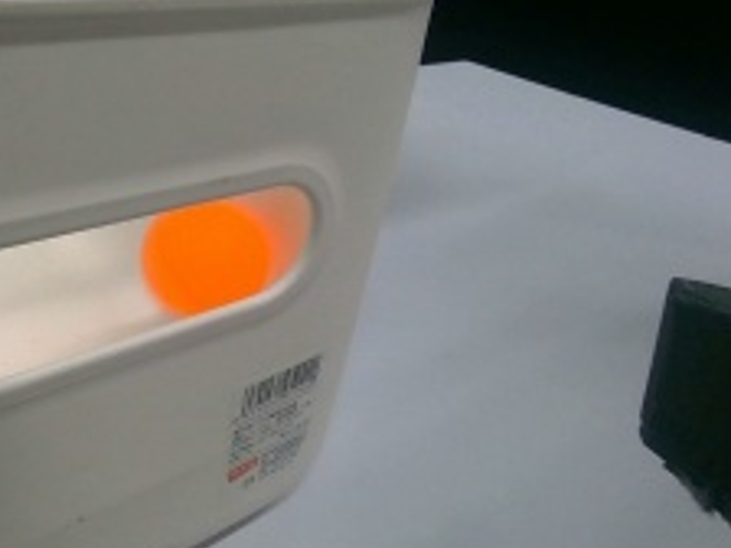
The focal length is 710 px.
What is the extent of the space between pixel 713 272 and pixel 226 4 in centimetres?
37.3

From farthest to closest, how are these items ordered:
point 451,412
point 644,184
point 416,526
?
point 644,184 > point 451,412 > point 416,526

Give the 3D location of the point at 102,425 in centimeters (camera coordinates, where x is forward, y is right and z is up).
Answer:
(14.5, -5.6, -3.3)

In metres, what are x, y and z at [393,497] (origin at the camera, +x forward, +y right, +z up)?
(0.232, 0.007, -0.071)

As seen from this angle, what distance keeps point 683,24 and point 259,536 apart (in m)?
0.693

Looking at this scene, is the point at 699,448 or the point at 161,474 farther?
the point at 161,474

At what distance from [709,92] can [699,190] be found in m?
0.233

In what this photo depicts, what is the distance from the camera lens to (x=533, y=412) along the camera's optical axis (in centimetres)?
28.6

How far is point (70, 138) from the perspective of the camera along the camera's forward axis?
11.1 centimetres

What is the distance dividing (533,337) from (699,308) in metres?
0.254

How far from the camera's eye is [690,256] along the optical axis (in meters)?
0.442

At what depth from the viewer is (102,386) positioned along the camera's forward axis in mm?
140

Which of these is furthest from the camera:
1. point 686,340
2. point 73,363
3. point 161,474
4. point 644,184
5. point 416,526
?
point 644,184

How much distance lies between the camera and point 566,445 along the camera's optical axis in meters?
0.274

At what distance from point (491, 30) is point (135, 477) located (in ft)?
2.592

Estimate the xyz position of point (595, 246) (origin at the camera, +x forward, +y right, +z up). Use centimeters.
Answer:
(43.0, 12.6, 1.6)

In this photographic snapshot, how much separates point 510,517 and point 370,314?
112 mm

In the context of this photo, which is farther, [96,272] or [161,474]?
[96,272]

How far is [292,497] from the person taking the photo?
222mm

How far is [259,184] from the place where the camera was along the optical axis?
5.81 inches

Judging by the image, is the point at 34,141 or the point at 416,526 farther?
the point at 416,526

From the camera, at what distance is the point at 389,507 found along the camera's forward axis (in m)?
0.228

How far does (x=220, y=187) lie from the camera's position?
140 millimetres
